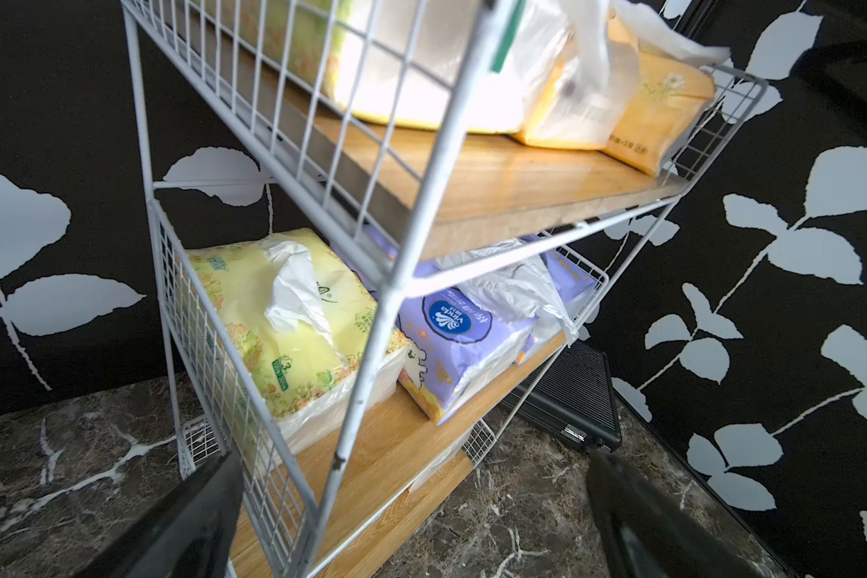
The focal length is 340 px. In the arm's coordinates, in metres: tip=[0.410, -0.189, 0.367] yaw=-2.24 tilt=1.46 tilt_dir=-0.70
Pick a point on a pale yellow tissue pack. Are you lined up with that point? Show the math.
Pale yellow tissue pack: pixel (301, 371)
Where the gripper would land if lowered straight down: below the picture
Error right in the picture ≈ -0.045 m
Error up in the picture ≈ 0.063 m
Picture right, in the arm's axes = (cos(yaw), sin(yaw)) = (cos(-2.24), sin(-2.24)) = (-0.620, -0.784)
Picture up, in the arm's axes = (-sin(yaw), cos(yaw)) = (0.784, -0.620)
Move = error right × picture right + error up × picture up = -0.045 × (-0.620, -0.784) + 0.063 × (0.784, -0.620) = (0.077, -0.004) m
Target = tip + move = (0.410, -0.189) + (0.077, -0.004) = (0.487, -0.193) m
Distance to move = √(0.077² + (-0.004)²) = 0.077 m
Lined up (within 0.02 m)? 0.077 ≥ 0.02, so no
